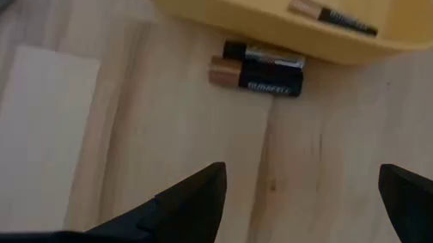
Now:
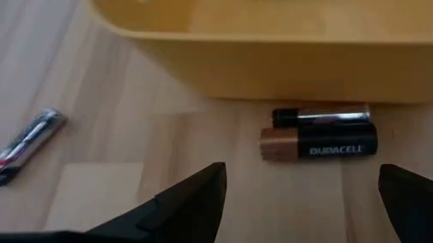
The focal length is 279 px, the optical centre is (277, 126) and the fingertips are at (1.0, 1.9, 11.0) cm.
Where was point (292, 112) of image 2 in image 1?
[241, 48]
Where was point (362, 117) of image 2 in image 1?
[297, 66]
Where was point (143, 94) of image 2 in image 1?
out of view
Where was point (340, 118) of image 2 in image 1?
[279, 62]
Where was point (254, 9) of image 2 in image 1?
out of view
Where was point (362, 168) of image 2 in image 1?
[288, 105]
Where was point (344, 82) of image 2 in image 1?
[290, 39]
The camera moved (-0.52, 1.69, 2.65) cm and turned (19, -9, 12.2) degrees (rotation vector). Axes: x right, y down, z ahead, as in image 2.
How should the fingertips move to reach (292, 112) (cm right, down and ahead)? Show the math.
Match in image 1: (241, 48)
Lens distortion: small
Corrected for the turn = (241, 48) rotated by (-19, 9, -12.2) degrees = (280, 147)
Disparity in y = 147 - 112 = 35 px
Pixels from centre = 147 - 126 = 21 px
Depth = (focal length * move down - pixels from centre * move ahead) / disparity = (279 * 1.69 - 21 * 2.65) / 35 = (471.51 - 55.65) / 35 = 415.86 / 35 = 11.9 cm
Right of the camera = (x - centre x) * depth / focal length = (292 - 277) * 11.9 / 279 = 0.6 cm
Down from the camera = (y - centre y) * depth / focal length = (112 - 126) * 11.9 / 279 = -0.6 cm
Offset = (right, down, depth) - fingertips = (0.6, -0.6, 11.9) - (1.0, 1.9, 11.0) = (-0.4, -2.5, 0.9) cm
Would closing now pinch that exact spot? no
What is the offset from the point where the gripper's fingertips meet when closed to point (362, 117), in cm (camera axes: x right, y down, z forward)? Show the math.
Match in image 1: (297, 66)
Lens distortion: small
Corrected for the turn = (297, 66) rotated by (-19, 9, -12.2) degrees = (338, 151)
Disparity in y = 151 - 117 = 34 px
Pixels from centre = 151 - 126 = 25 px
Depth = (focal length * move down - pixels from centre * move ahead) / disparity = (279 * 1.69 - 25 * 2.65) / 34 = (471.51 - 66.25) / 34 = 405.26 / 34 = 11.9 cm
Right of the camera = (x - centre x) * depth / focal length = (362 - 277) * 11.9 / 279 = 3.6 cm
Down from the camera = (y - centre y) * depth / focal length = (117 - 126) * 11.9 / 279 = -0.4 cm
Offset = (right, down, depth) - fingertips = (3.6, -0.4, 11.9) - (1.0, 1.9, 11.0) = (2.6, -2.3, 0.9) cm
Would closing now pinch that exact spot? no
